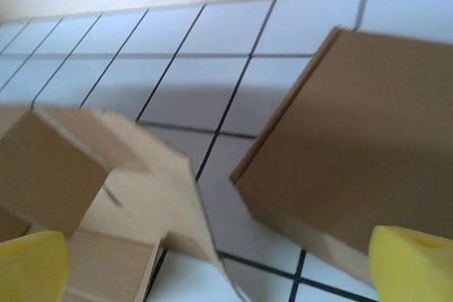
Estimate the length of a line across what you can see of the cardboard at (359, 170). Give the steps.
Physical size ≈ 17.0 cm
Endpoints: (359, 32), (359, 278)
Size in pixels = 278 - 32 = 246 px
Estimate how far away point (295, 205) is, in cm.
19.3
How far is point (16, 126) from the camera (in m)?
0.16
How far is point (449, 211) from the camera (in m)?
0.16
